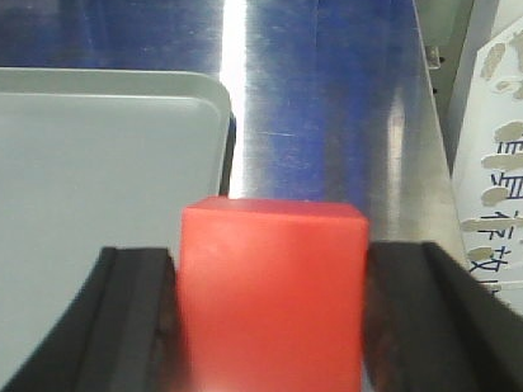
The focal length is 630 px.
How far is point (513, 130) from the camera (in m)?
0.910
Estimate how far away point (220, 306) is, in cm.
10.6
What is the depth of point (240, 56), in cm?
48.3
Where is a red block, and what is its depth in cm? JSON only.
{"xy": [265, 321], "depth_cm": 10.6}
